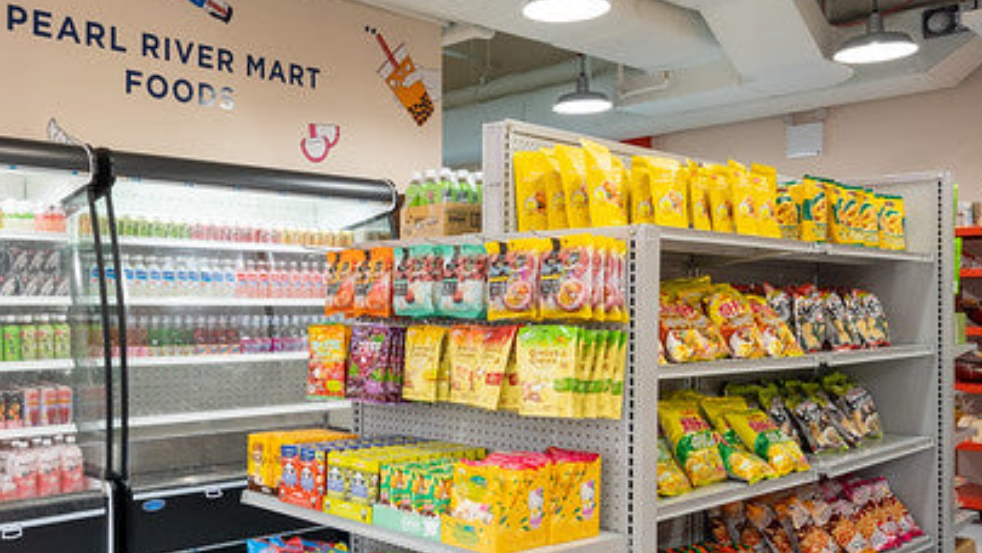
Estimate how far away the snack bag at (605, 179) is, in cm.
279.7
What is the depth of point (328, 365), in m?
3.08
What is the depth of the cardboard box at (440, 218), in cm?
304.9
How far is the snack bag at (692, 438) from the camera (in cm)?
296.3
